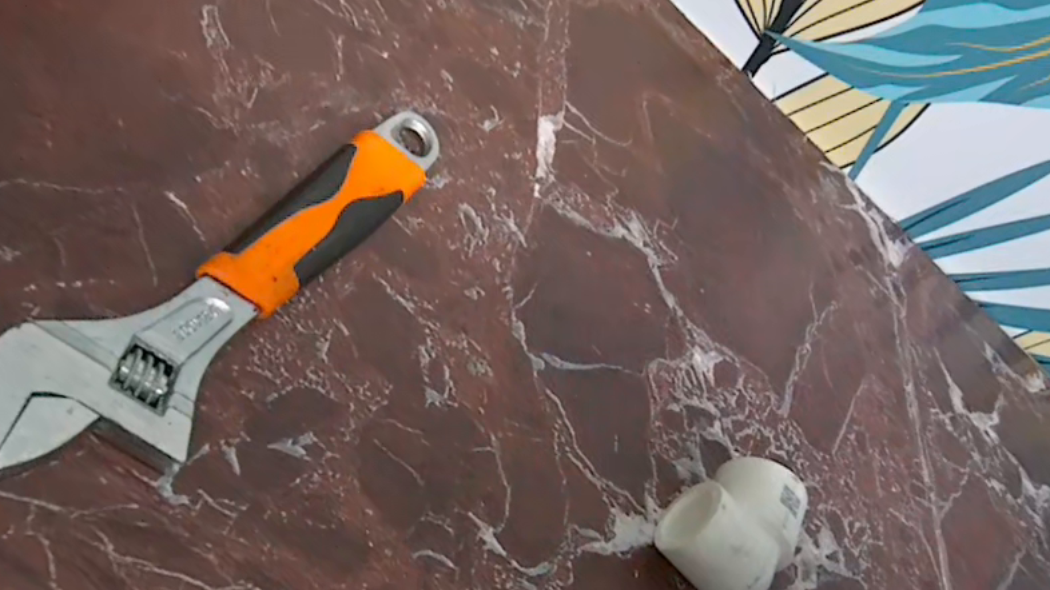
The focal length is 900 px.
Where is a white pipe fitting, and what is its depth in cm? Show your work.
Location: (732, 529)
Edge pixels: (698, 483), (783, 568)
Span in the image = √((783 − 698)² + (568 − 483)²) = 120 px
Physical span ≈ 4.5 cm
Depth = focal length × physical span / span in the image = 900 × 4.5 / 120 = 33.8 cm
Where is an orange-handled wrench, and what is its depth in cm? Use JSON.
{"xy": [185, 322], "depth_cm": 26.2}
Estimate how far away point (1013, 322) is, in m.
0.687
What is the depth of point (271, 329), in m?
0.290
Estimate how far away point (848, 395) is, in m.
0.491
